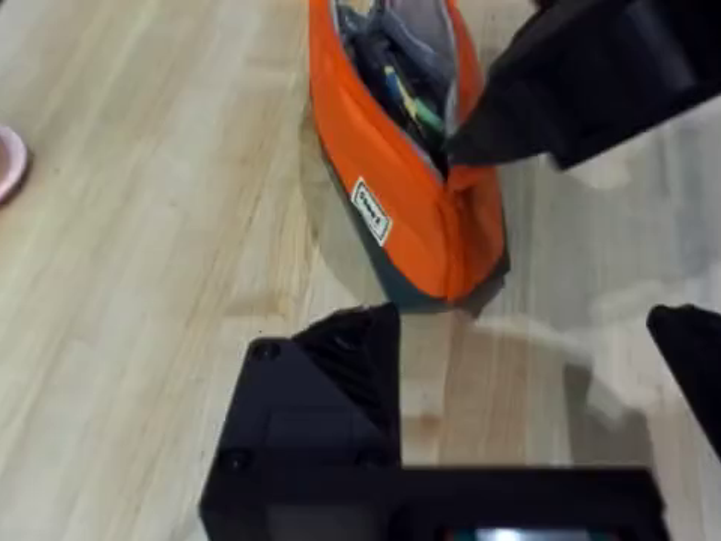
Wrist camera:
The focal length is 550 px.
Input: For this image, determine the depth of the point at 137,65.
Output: Estimated at 44.4 cm.
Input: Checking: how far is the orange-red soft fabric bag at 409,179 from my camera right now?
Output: 26.3 cm, roughly.
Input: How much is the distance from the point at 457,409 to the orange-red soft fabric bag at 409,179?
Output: Around 13.0 cm.
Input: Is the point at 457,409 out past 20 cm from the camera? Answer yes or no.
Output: yes
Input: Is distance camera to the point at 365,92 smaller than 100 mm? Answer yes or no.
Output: no
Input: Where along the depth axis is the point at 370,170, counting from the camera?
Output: About 28.8 cm from the camera.
